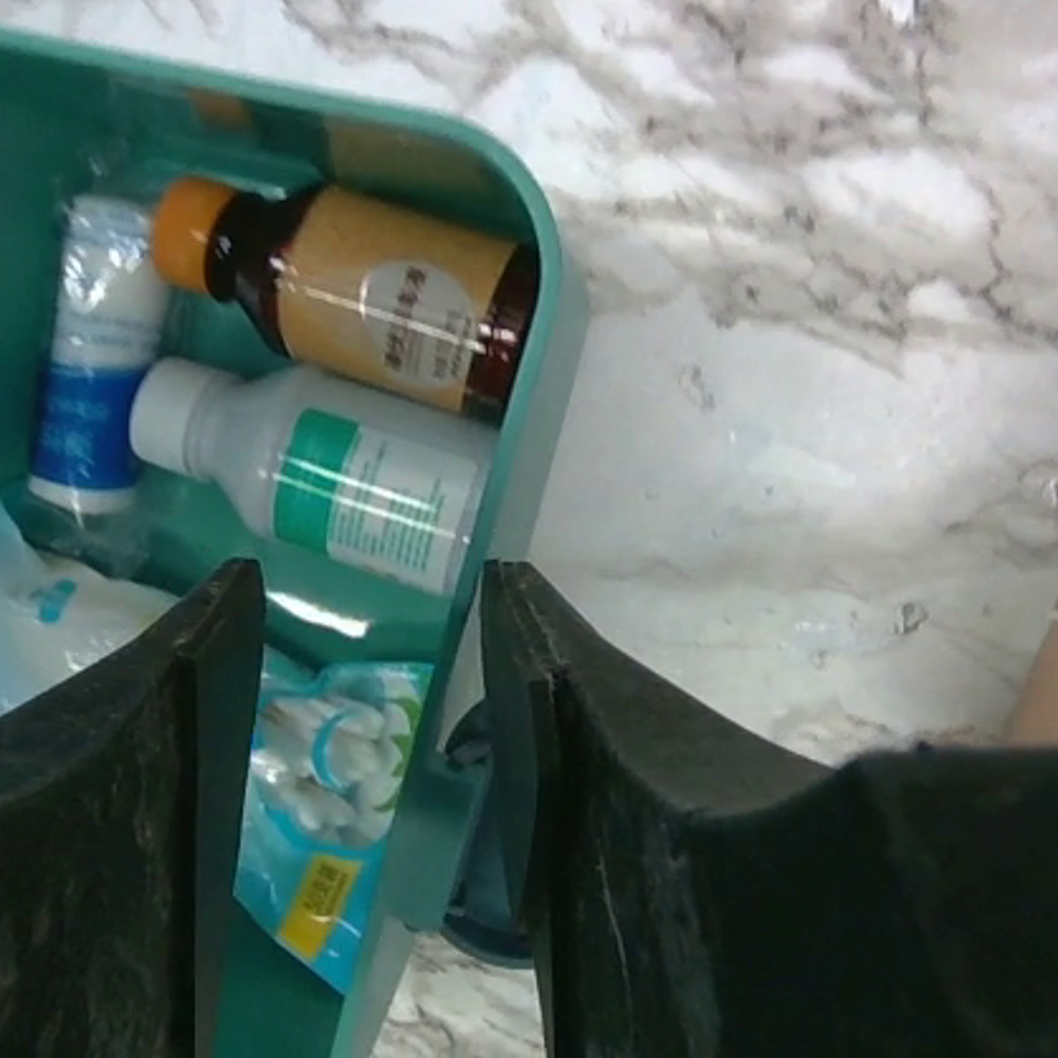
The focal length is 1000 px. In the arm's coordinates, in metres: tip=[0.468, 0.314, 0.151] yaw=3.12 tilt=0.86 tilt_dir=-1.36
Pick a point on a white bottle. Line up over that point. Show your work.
White bottle: pixel (342, 469)
Where the gripper would land: (472, 518)
Offset right in the image ≈ -0.030 m
Offset up in the image ≈ 0.011 m
Image right, in the arm's axes = (cos(yaw), sin(yaw)) = (cos(3.12), sin(3.12)) = (-1.000, 0.022)
Image up, in the arm's axes = (-sin(yaw), cos(yaw)) = (-0.022, -1.000)
Move = offset right · image right + offset up · image up = -0.030 · (-1.000, 0.022) + 0.011 · (-0.022, -1.000) = (0.030, -0.012) m
Target = tip + move = (0.468, 0.314) + (0.030, -0.012) = (0.498, 0.302) m
Distance to move = √(0.030² + (-0.012)²) = 0.032 m
Already lined up (within 0.02 m)? 0.032 ≥ 0.02, so no
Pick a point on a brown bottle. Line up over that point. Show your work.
Brown bottle: pixel (403, 299)
Where the gripper would land: (472, 518)
Offset right in the image ≈ -0.014 m
Offset up in the image ≈ 0.049 m
Image right, in the arm's axes = (cos(yaw), sin(yaw)) = (cos(3.12), sin(3.12)) = (-1.000, 0.022)
Image up, in the arm's axes = (-sin(yaw), cos(yaw)) = (-0.022, -1.000)
Move = offset right · image right + offset up · image up = -0.014 · (-1.000, 0.022) + 0.049 · (-0.022, -1.000) = (0.013, -0.049) m
Target = tip + move = (0.468, 0.314) + (0.013, -0.049) = (0.481, 0.265) m
Distance to move = √(0.013² + (-0.049)²) = 0.051 m
Already lined up (within 0.02 m)? 0.051 ≥ 0.02, so no
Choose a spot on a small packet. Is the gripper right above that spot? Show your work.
Small packet: pixel (337, 730)
Where the gripper would land: (472, 518)
Offset right in the image ≈ -0.041 m
Offset up in the image ≈ -0.059 m
Image right, in the arm's axes = (cos(yaw), sin(yaw)) = (cos(3.12), sin(3.12)) = (-1.000, 0.022)
Image up, in the arm's axes = (-sin(yaw), cos(yaw)) = (-0.022, -1.000)
Move = offset right · image right + offset up · image up = -0.041 · (-1.000, 0.022) + (-0.059) · (-0.022, -1.000) = (0.042, 0.058) m
Target = tip + move = (0.468, 0.314) + (0.042, 0.058) = (0.510, 0.372) m
Distance to move = √(0.042² + 0.058²) = 0.072 m
Lined up (within 0.02 m)? 0.072 ≥ 0.02, so no
